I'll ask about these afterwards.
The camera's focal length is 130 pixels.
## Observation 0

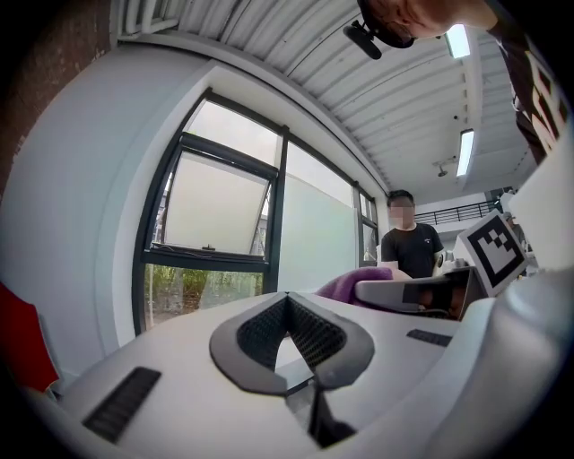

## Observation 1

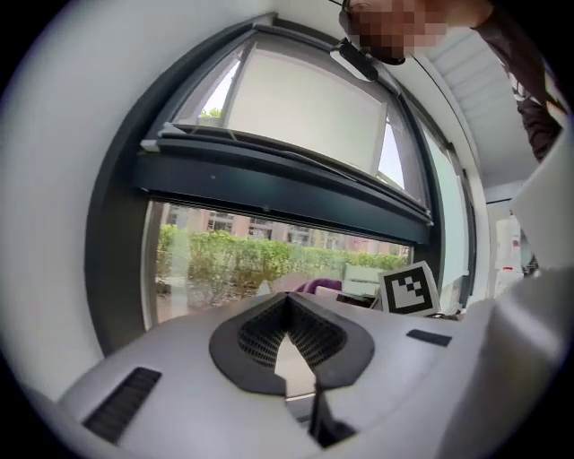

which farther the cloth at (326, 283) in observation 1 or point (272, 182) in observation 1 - the cloth at (326, 283) in observation 1
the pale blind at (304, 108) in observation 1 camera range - 0.488 meters
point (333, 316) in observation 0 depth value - 0.067 meters
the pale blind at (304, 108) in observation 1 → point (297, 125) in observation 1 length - 0.101 meters
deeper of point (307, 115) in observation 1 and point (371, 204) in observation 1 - point (307, 115) in observation 1
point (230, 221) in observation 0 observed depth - 1.100 meters
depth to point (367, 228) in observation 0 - 2.391 meters
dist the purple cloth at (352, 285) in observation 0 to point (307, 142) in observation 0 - 1.823 meters
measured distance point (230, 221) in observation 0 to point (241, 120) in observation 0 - 1.010 meters
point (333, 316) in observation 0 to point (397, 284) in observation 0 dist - 0.101 meters
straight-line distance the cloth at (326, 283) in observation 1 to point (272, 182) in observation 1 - 0.206 meters
